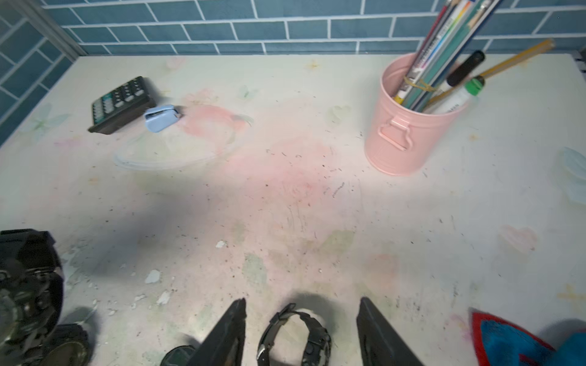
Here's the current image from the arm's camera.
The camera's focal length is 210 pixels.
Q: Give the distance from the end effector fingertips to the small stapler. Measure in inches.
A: 17.3 inches.
